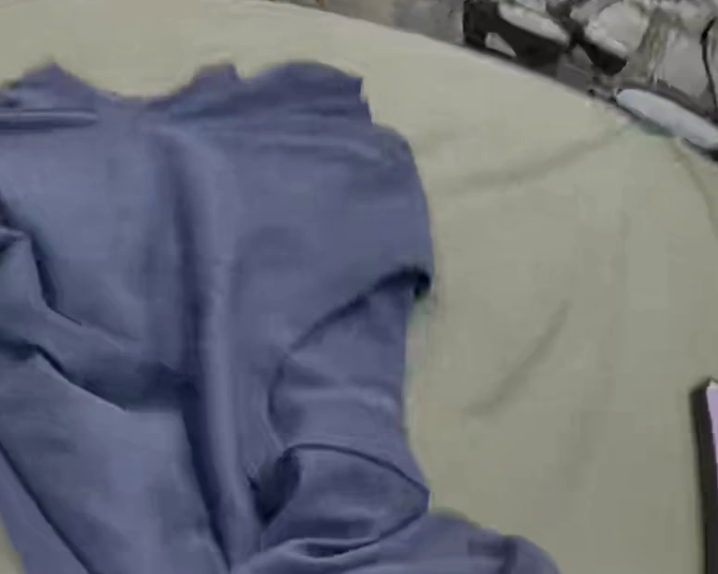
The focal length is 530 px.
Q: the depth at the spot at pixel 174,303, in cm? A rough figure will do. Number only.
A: 21
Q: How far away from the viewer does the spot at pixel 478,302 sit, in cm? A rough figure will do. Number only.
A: 27
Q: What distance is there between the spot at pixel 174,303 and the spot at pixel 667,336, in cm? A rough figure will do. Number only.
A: 28
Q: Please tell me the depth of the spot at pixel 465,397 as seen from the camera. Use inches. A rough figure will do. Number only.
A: 9
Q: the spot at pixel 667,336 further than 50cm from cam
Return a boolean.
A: false
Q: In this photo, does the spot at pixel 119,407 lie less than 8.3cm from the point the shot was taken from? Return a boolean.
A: false
